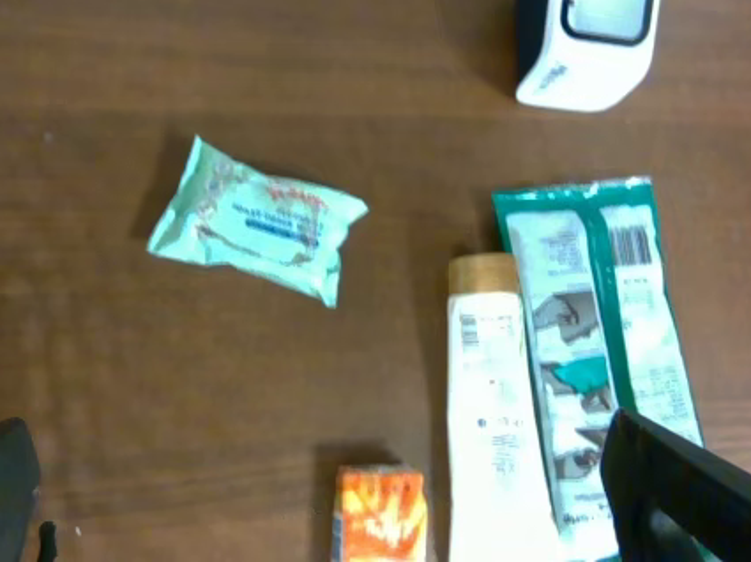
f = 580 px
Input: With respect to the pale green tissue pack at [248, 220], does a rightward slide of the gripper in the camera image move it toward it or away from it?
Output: Away from it
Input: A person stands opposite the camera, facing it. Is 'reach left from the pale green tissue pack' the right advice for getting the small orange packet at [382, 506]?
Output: Yes
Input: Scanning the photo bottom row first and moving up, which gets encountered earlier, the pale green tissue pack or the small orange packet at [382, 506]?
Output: The small orange packet
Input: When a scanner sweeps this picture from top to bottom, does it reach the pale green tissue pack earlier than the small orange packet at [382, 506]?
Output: Yes
